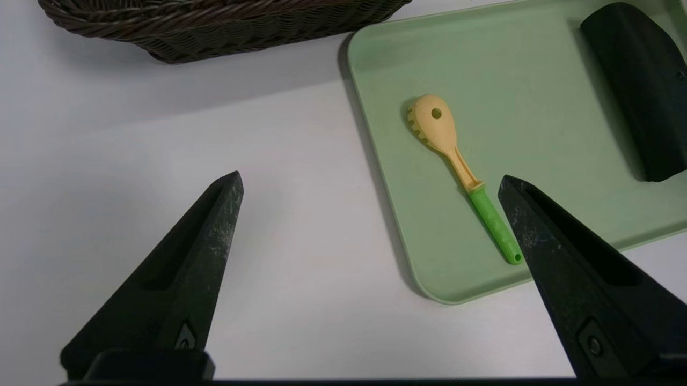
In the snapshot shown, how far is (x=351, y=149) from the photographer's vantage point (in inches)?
12.50

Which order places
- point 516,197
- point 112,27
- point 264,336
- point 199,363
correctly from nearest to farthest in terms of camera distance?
point 199,363, point 516,197, point 112,27, point 264,336

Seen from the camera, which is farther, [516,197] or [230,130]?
[230,130]

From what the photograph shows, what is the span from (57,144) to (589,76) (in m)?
0.512

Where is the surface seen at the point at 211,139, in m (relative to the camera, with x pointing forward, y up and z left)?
(0.307, 0.050, 0.117)

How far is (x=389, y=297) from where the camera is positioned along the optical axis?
0.293m

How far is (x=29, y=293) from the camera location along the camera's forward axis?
26.7cm

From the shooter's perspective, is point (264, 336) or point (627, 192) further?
point (627, 192)

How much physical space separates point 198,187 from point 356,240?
0.470 ft

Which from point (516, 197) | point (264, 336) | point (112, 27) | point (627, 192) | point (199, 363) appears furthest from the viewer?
point (627, 192)

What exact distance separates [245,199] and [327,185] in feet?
0.237

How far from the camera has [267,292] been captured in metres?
0.284

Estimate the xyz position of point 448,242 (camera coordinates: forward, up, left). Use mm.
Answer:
(306, -41, -94)

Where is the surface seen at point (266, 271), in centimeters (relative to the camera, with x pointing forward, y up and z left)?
(28.8, -6.3, 6.4)

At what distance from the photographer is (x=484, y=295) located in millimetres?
288

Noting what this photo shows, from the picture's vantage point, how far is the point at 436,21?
0.350 metres

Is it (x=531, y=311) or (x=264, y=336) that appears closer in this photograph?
(x=264, y=336)

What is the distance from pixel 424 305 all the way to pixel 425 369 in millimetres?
51

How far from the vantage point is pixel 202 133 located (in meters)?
0.307

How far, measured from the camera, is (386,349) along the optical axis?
28.4 cm

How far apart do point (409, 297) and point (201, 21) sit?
26.3 centimetres

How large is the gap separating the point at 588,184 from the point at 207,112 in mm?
366

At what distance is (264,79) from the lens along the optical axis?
0.324 m
